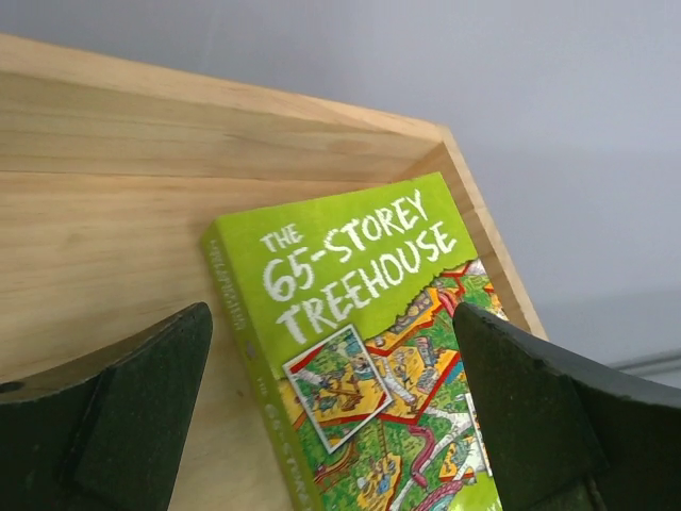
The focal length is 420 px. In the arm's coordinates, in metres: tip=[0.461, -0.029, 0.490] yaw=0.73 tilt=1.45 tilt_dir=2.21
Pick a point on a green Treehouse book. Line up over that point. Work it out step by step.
Green Treehouse book: pixel (342, 287)
Where the gripper would land: (297, 334)
Gap right in the image ≈ 0.017 m
Gap up in the image ≈ 0.025 m
Image right, in the arm's axes = (cos(yaw), sin(yaw)) = (cos(0.73), sin(0.73)) = (0.745, 0.667)
Image up, in the arm's axes = (-sin(yaw), cos(yaw)) = (-0.667, 0.745)
Move = gap right * image right + gap up * image up = 0.017 * (0.745, 0.667) + 0.025 * (-0.667, 0.745) = (-0.004, 0.030) m
New position = tip + move = (0.461, -0.029) + (-0.004, 0.030) = (0.457, 0.001) m
Length of the move = sqrt((-0.004)^2 + 0.030^2) = 0.030 m
Lined up before moving (within 0.02 m)? 0.030 >= 0.02, so no
